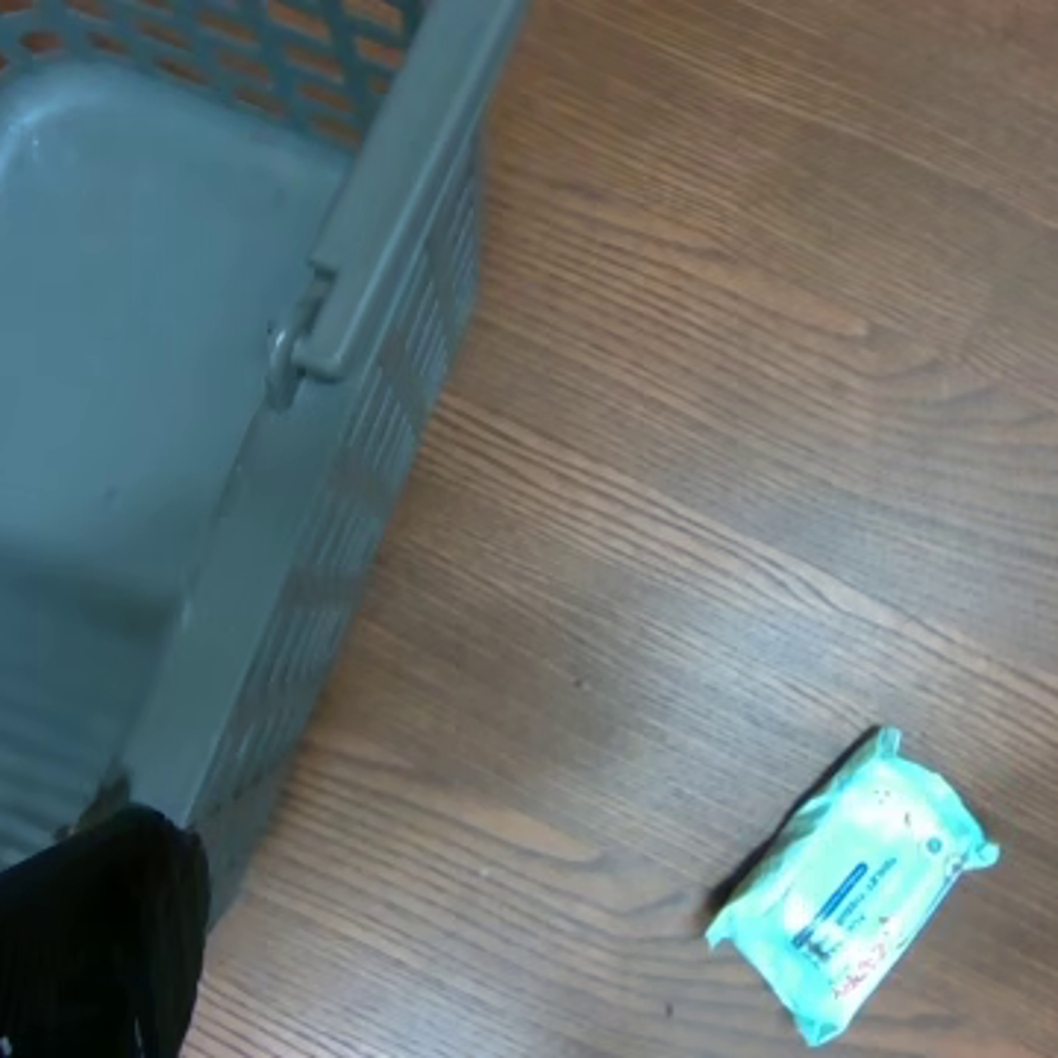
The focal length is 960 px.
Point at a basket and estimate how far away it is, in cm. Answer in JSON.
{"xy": [92, 218], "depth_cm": 44.1}
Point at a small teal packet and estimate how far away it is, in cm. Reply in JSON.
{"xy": [830, 909], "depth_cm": 41.9}
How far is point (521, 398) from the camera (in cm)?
45.6
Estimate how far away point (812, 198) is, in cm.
47.6
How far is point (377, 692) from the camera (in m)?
0.438
